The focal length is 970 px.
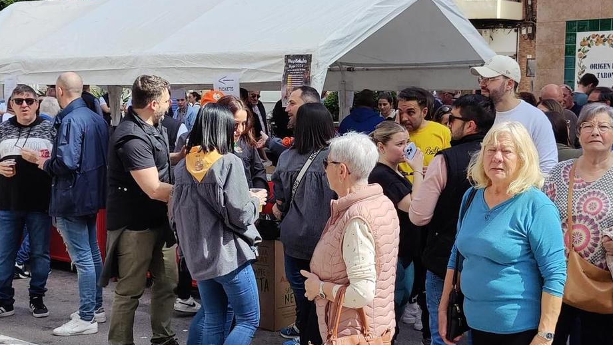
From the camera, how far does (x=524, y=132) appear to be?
4.01 meters

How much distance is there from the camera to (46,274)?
791 cm

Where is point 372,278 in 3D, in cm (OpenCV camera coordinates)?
(28, 45, 408)

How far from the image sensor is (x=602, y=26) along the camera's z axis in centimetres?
1906

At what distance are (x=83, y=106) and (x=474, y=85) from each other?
5420 millimetres

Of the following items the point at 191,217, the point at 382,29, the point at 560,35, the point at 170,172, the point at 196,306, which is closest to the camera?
the point at 191,217

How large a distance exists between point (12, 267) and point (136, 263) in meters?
1.98

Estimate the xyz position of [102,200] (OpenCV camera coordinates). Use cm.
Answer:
(-156, 22, 751)

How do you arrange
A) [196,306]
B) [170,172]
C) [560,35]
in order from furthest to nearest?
1. [560,35]
2. [196,306]
3. [170,172]

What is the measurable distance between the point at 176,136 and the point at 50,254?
165 centimetres

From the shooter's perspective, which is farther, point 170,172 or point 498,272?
point 170,172

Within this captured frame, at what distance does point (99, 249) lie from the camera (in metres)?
9.08

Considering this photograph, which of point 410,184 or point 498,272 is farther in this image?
point 410,184

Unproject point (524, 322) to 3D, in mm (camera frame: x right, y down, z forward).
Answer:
(871, 601, 3853)

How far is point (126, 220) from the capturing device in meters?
6.39

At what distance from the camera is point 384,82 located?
1265 centimetres

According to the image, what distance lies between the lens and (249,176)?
729 cm

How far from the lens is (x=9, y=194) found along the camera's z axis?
7.79 meters

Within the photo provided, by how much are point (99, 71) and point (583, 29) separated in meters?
11.5

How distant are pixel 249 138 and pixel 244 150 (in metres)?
0.37

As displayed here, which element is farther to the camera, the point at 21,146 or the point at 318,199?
the point at 21,146

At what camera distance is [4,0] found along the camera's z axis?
34.2 meters

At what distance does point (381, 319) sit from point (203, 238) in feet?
4.69
